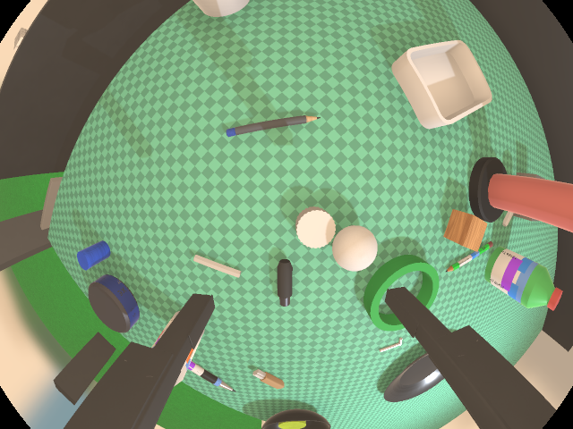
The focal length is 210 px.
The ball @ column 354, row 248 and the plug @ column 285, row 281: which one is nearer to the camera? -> The ball is closest.
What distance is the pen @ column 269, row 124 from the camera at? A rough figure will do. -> The pen @ column 269, row 124 sits about 7 inches away.
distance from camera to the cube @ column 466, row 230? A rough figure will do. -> Depth: 7 inches.
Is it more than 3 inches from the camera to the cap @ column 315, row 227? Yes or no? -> Yes
